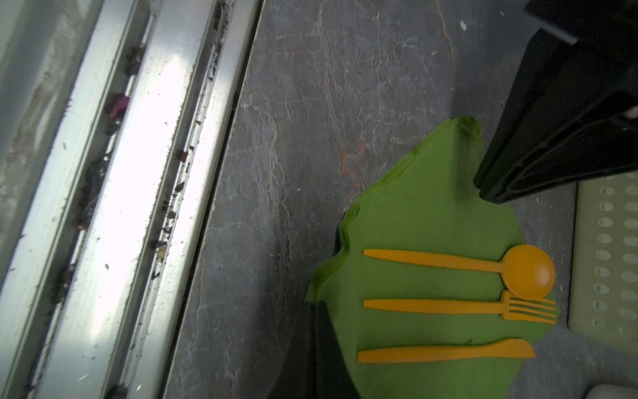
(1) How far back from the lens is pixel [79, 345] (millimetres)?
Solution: 90 millimetres
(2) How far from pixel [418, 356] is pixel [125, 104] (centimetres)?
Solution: 20.9 centimetres
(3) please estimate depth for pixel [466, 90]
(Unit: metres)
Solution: 0.183 metres
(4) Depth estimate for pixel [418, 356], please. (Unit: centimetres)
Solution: 14.4 centimetres
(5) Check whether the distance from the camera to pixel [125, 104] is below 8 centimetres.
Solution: no
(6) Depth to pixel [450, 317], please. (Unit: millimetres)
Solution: 160 millimetres
